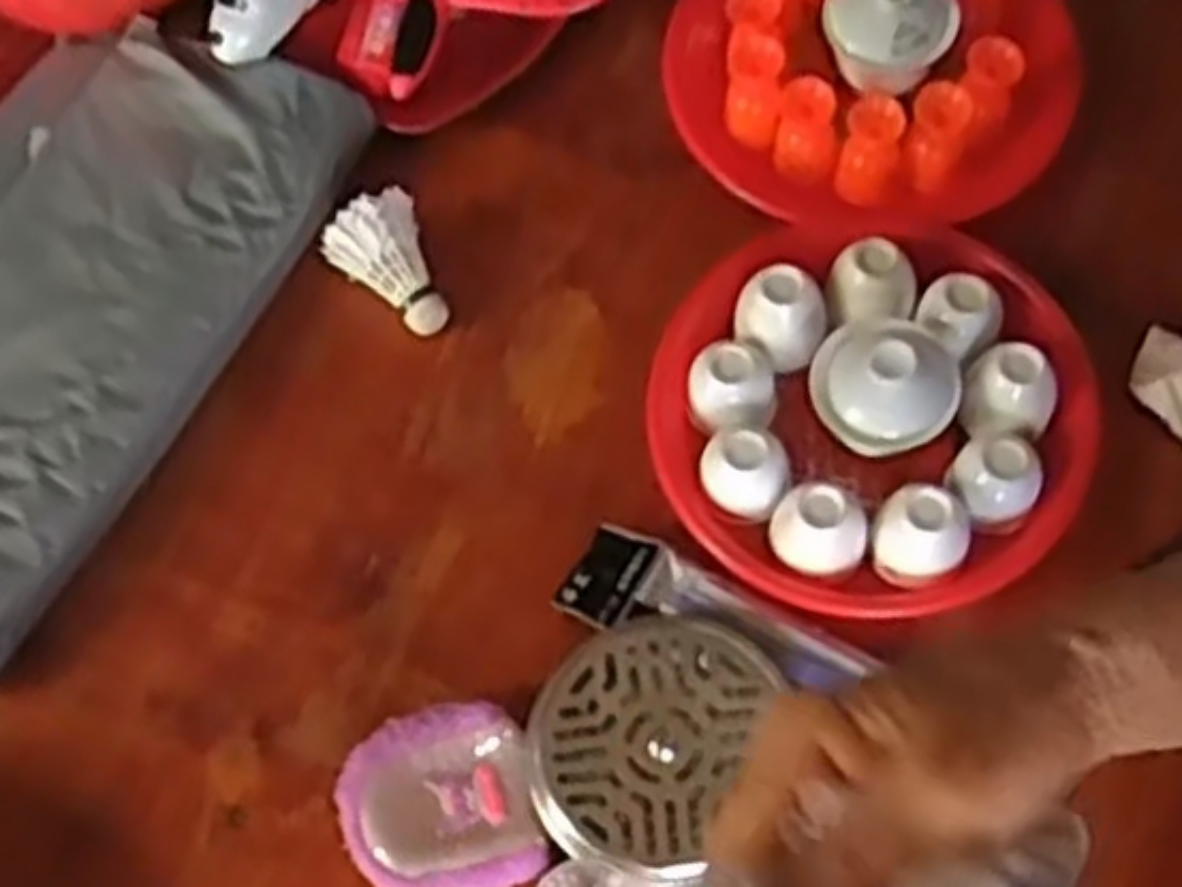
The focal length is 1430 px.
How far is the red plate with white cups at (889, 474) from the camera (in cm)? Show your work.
Endpoints: (644, 425), (1102, 425)
Actual span ≈ 26.5 cm
Span in pixels = 1102 - 644 = 458 px
Depth = focal length * actual span / span in pixels = 1430 * 26.5 / 458 = 82.7 cm
